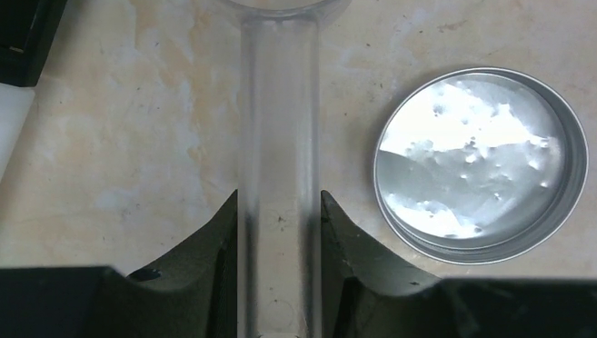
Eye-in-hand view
[INFO] the round silver lid located at x=480, y=164 camera range: 7 inches
[INFO] the spot at x=31, y=114 camera range: 8 inches
[INFO] the spot at x=427, y=214 range from camera: 7 inches
[INFO] viewer distance to the spot at x=452, y=183: 7 inches
[INFO] camera depth of the spot at x=440, y=203: 7 inches
[INFO] the round silver lid located at x=480, y=164 / the spot at x=31, y=114 distance: 9 inches
[INFO] the spot at x=63, y=62 distance from lens: 7 inches
[INFO] camera-to-spot at x=3, y=35 distance: 6 inches
